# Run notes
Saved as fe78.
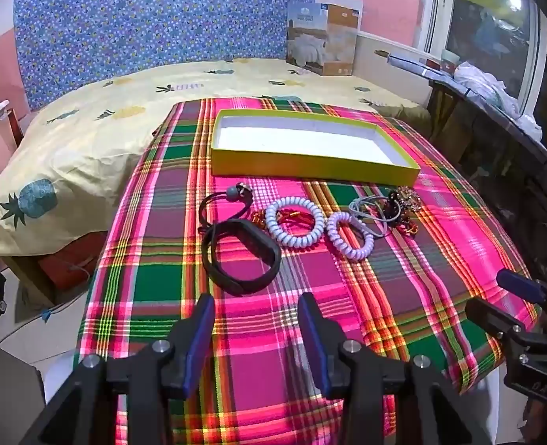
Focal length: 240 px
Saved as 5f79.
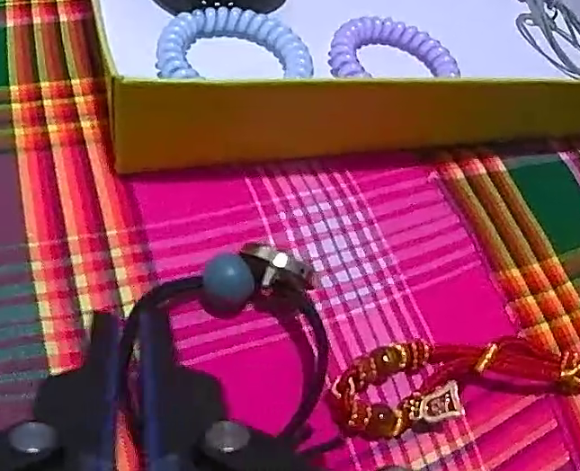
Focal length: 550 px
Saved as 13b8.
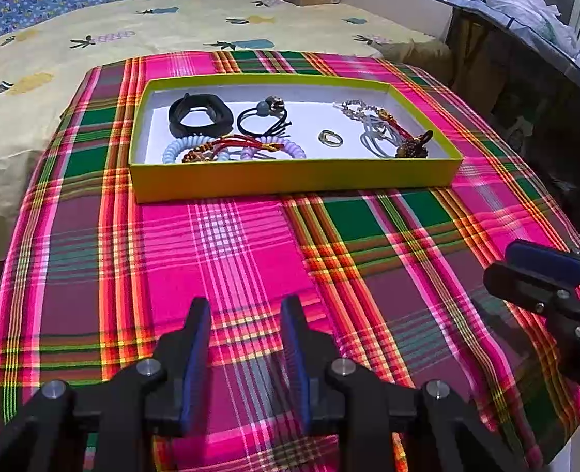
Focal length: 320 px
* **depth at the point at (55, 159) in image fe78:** 38.9 centimeters.
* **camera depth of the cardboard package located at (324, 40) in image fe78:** 116.4 centimeters.
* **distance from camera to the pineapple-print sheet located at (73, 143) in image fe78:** 44.4 centimeters.
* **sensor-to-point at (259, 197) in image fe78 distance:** 25.1 centimeters.
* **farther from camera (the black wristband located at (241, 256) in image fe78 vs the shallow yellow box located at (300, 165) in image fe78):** The shallow yellow box.
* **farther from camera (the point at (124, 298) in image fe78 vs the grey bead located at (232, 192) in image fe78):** The grey bead located at (232, 192) in image fe78.
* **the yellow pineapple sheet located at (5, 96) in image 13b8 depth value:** 41.0 centimeters.
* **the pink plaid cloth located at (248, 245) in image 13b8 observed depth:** 19.9 centimeters.
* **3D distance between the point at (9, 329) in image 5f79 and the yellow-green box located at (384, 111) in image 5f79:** 11.7 centimeters.
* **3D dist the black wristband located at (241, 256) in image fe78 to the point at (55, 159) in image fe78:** 55.6 centimeters.
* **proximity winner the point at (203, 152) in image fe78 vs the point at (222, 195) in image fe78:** The point at (222, 195) in image fe78.
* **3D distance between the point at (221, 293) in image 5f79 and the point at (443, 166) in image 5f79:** 9.4 centimeters.
